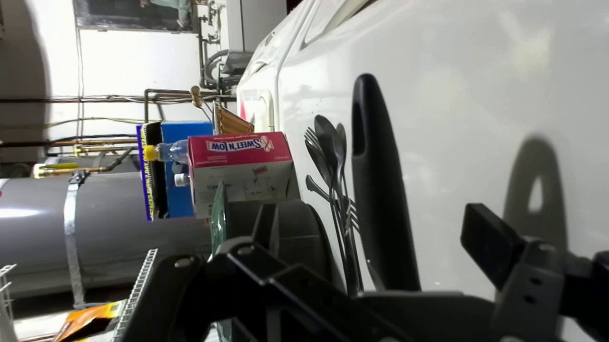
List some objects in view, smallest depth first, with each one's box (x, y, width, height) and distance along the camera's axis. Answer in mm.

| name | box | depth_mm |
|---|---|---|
| black knife handle | [352, 74, 69, 217] | 160 |
| metal spoon | [334, 123, 15, 107] | 348 |
| metal spoon | [305, 140, 29, 46] | 380 |
| pink Sweet'N Low box | [188, 132, 105, 86] | 526 |
| orange package | [52, 301, 74, 41] | 735 |
| clear plastic bottle | [143, 140, 45, 24] | 810 |
| white wire rack | [0, 265, 17, 77] | 919 |
| blue box | [137, 122, 76, 99] | 1047 |
| gray water heater | [0, 172, 211, 127] | 1319 |

